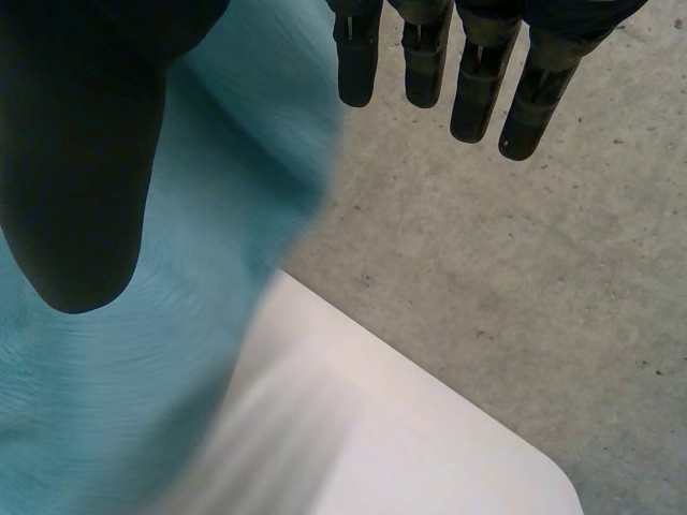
Distance between the surface at (x=430, y=152) and the surface at (x=265, y=446) please
46.4 cm
Tell me the distance between the surface at (x=494, y=147) and the surface at (x=323, y=393).
42.3 cm
Based on this photo, what's the distance between the surface at (x=648, y=476) and the surface at (x=592, y=190)?
44.0 cm
Along the viewing direction, how far away is the surface at (x=265, y=446)?
44.7 cm
